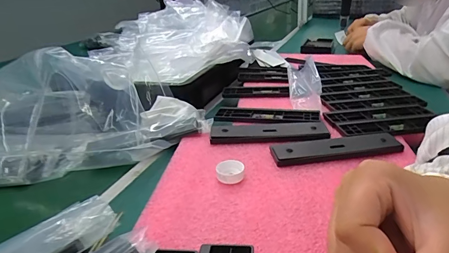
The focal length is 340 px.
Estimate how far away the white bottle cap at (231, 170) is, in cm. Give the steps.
Opposite edges: (215, 172), (244, 172)
Actual size ≈ 3.2 cm
Size in pixels = 244 − 215 = 29 px
Distance from the camera = focal length × actual size / size in pixels = 340 × 3.2 / 29 = 37.5 cm
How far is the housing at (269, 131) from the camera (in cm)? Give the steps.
Opposite edges: (209, 134), (328, 130)
Actual size ≈ 16.4 cm
Size in pixels = √((328 − 209)² + (134 − 130)²) = 119 px
Distance from the camera = focal length × actual size / size in pixels = 340 × 16.4 / 119 = 46.9 cm
